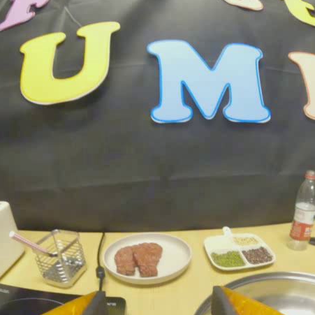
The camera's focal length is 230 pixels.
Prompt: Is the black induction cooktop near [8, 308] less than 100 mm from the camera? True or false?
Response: False

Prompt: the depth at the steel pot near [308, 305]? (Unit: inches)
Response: 8.4 in

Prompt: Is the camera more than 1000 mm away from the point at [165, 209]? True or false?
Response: False

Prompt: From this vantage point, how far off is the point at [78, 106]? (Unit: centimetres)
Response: 62.2 cm

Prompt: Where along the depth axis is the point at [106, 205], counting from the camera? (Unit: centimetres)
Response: 65.1 cm

